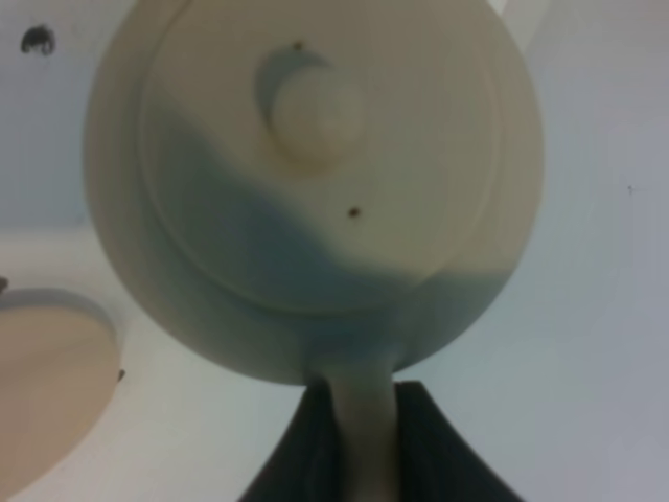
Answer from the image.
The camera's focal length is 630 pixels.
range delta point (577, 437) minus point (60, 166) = 22 cm
